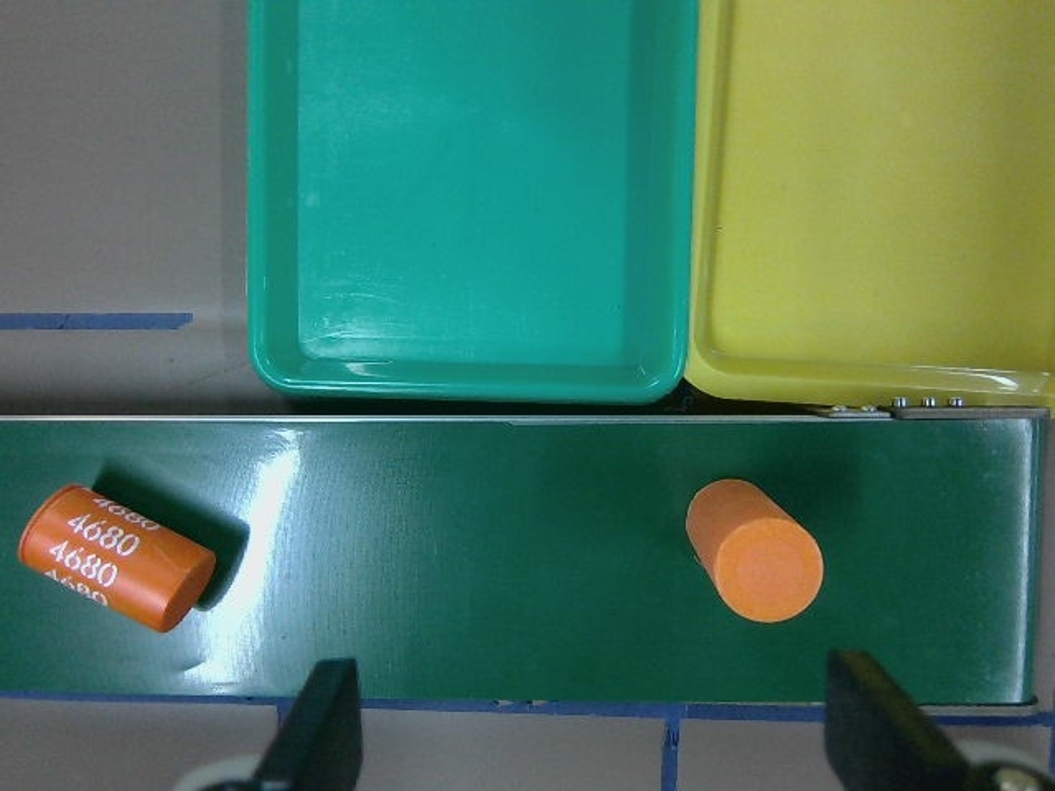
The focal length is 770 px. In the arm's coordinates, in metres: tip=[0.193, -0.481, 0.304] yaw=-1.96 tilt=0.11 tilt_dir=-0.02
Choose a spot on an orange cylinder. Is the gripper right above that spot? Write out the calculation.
Orange cylinder: at (86, 542)
Spot straight below the gripper: (574, 502)
Offset right in the image ~ -0.244 m
Offset up in the image ~ -0.014 m
Image right, in the arm's axes = (cos(yaw), sin(yaw)) = (cos(-1.96), sin(-1.96)) = (-0.379, -0.925)
Image up, in the arm's axes = (-sin(yaw), cos(yaw)) = (0.925, -0.379)
Move = offset right * image right + offset up * image up = -0.244 * (-0.379, -0.925) + (-0.014) * (0.925, -0.379) = (0.080, 0.231) m
New position = tip + move = (0.193, -0.481) + (0.080, 0.231) = (0.273, -0.250) m
Length of the move = sqrt(0.080**2 + 0.231**2) = 0.244 m
Lined up (within 0.02 m)? 0.244 >= 0.02, so no
